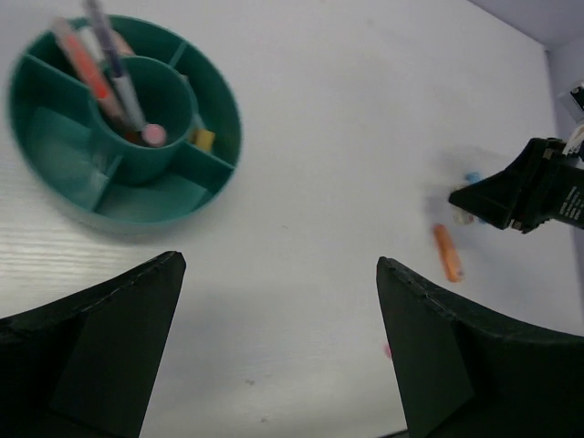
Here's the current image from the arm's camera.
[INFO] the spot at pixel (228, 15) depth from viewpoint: 0.40 m
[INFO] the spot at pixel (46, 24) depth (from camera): 0.31 m
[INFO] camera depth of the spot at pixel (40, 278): 0.28 m
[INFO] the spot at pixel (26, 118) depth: 0.24 m
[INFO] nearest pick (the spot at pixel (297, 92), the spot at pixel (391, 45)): The spot at pixel (297, 92)
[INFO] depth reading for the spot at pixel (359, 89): 0.49 m
